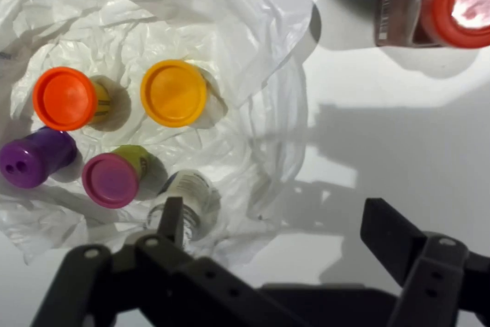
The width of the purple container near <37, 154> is 4.3 centimetres.
